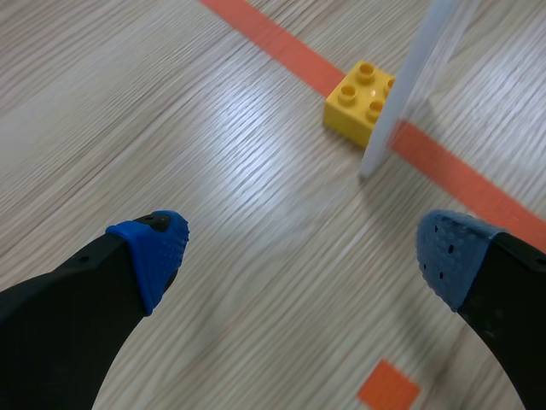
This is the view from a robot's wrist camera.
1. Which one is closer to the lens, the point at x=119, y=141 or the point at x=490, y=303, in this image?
point at x=490, y=303
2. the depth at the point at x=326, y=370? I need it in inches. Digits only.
5.8
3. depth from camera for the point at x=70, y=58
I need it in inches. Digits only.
8.0
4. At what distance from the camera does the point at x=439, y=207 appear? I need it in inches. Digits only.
6.6
